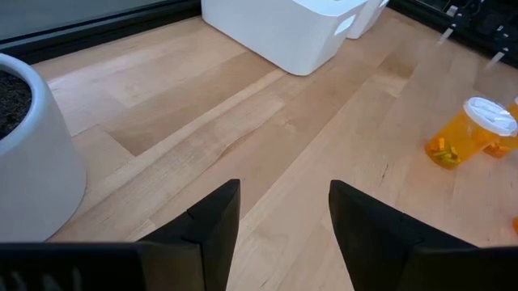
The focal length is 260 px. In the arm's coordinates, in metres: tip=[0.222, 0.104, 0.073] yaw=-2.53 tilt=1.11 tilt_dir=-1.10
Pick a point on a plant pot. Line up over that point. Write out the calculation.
Plant pot: pixel (42, 166)
Going straight down, the gripper lands at: (245, 261)
Error right in the picture ≈ -0.110 m
Error up in the picture ≈ 0.019 m
Picture right, in the arm's axes = (cos(yaw), sin(yaw)) = (cos(-2.53), sin(-2.53)) = (-0.819, -0.574)
Picture up, in the arm's axes = (-sin(yaw), cos(yaw)) = (0.574, -0.819)
Move = error right × picture right + error up × picture up = -0.110 × (-0.819, -0.574) + 0.019 × (0.574, -0.819) = (0.101, 0.048) m
New position = tip + move = (0.222, 0.104) + (0.101, 0.048) = (0.323, 0.152) m
Length of the move = √(0.101² + 0.048²) = 0.112 m
Lined up already (within 0.02 m)? 0.112 ≥ 0.02, so no
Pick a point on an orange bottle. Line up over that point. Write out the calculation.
Orange bottle: pixel (484, 122)
Going straight down, the gripper lands at: (245, 261)
Error right in the picture ≈ 0.200 m
Error up in the picture ≈ 0.113 m
Picture right, in the arm's axes = (cos(yaw), sin(yaw)) = (cos(-2.53), sin(-2.53)) = (-0.819, -0.574)
Picture up, in the arm's axes = (-sin(yaw), cos(yaw)) = (0.574, -0.819)
Move = error right × picture right + error up × picture up = 0.200 × (-0.819, -0.574) + 0.113 × (0.574, -0.819) = (-0.099, -0.207) m
New position = tip + move = (0.222, 0.104) + (-0.099, -0.207) = (0.123, -0.103) m
Length of the move = √((-0.099)² + (-0.207)²) = 0.229 m
Lined up already (within 0.02 m)? 0.229 ≥ 0.02, so no
